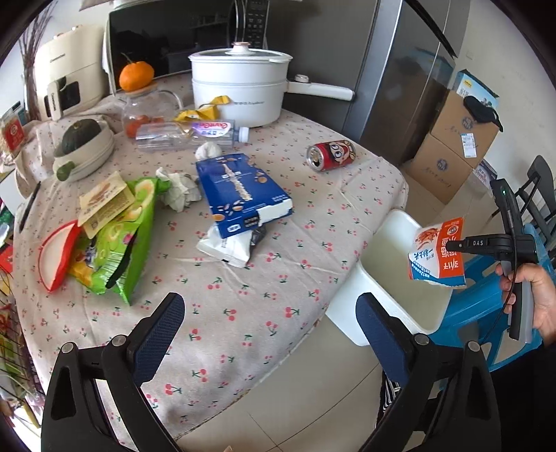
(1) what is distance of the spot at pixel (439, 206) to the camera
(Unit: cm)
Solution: about 97.0 cm
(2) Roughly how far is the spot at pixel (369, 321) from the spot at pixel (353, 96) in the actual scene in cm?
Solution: about 63.7 cm
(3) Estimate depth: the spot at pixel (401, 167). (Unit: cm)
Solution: about 108.3 cm
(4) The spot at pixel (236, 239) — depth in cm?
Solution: about 25.5 cm
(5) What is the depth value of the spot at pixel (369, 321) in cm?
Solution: about 8.9 cm
